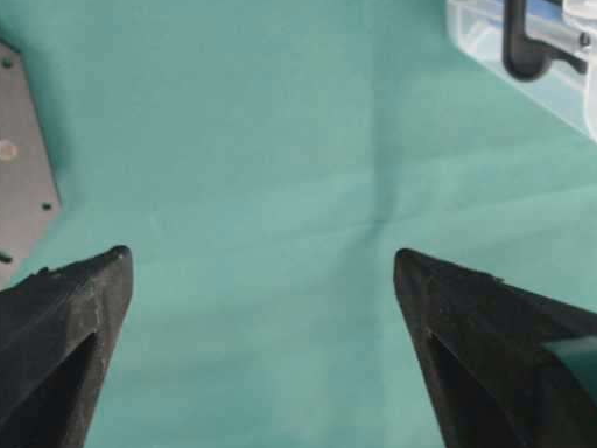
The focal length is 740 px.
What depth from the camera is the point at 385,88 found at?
1.411ft

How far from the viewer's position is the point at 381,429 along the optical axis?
1.798ft

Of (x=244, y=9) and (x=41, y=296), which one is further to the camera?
(x=244, y=9)

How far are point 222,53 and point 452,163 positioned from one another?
0.524 feet

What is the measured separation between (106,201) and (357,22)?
0.172 metres

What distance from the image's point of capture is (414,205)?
1.540 ft

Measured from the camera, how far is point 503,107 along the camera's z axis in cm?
45.4

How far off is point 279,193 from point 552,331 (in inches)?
13.42

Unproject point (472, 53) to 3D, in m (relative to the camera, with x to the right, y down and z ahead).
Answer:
(0.093, -0.091, 0.404)

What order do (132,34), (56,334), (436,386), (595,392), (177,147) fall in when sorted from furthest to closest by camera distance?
1. (177,147)
2. (132,34)
3. (436,386)
4. (56,334)
5. (595,392)

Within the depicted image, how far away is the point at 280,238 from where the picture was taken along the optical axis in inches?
18.03

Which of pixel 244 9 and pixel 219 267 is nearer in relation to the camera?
pixel 244 9

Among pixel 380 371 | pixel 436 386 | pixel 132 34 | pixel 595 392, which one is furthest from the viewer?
pixel 380 371

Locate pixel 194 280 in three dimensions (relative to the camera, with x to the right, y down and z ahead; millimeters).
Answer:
(-65, 35, 457)

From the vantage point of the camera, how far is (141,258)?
1.451 feet

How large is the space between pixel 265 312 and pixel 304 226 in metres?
0.065

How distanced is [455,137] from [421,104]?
0.106ft

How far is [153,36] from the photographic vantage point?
38.7 cm

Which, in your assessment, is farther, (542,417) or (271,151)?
(271,151)

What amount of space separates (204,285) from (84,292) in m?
0.332

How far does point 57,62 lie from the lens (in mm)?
381

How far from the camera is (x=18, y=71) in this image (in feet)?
1.183

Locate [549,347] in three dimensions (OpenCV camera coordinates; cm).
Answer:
(3.4, 1.7, 10.2)
